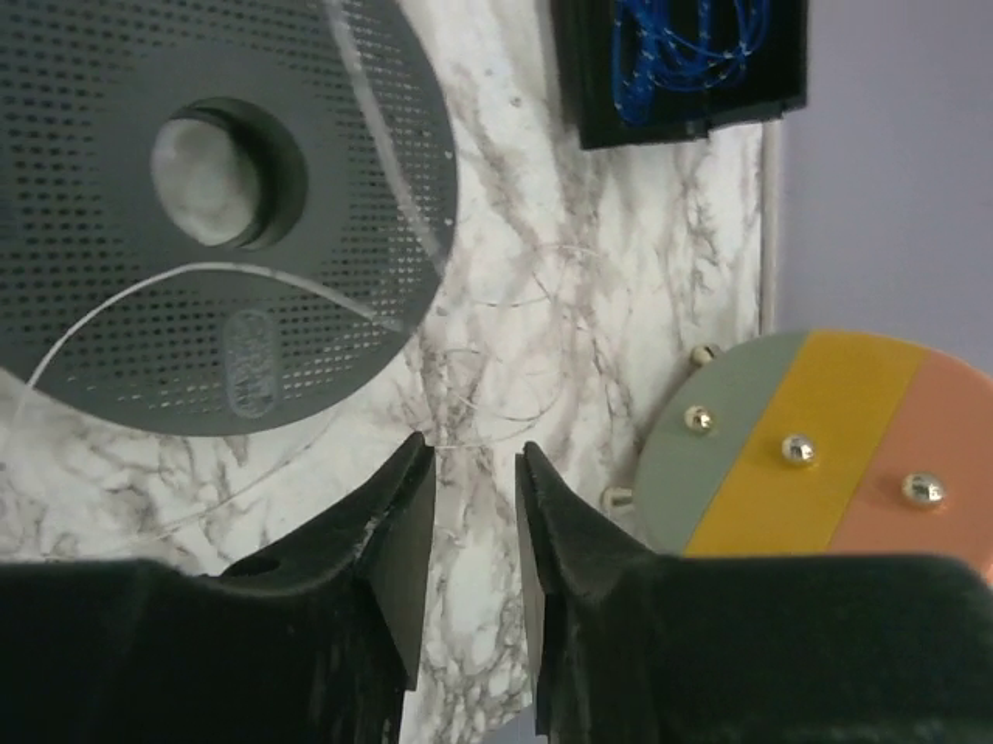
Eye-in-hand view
* **TCP advance needed to reach the marble at (598,264):** 271mm.
* **lateral correction for the marble at (598,264):** Right.
